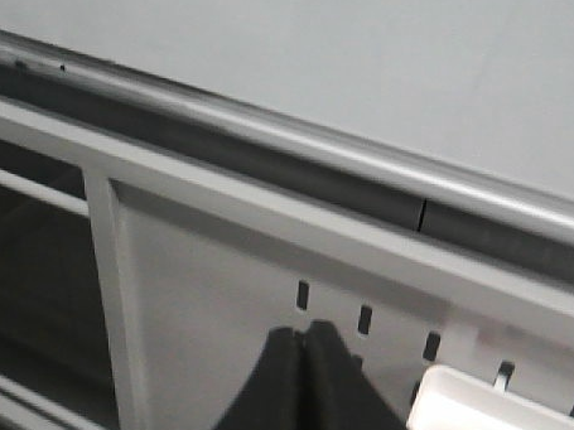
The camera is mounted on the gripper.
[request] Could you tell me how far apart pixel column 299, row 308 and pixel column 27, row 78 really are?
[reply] 8 inches
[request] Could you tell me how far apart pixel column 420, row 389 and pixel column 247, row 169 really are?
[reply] 6 inches
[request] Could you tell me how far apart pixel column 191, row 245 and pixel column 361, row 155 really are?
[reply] 6 inches
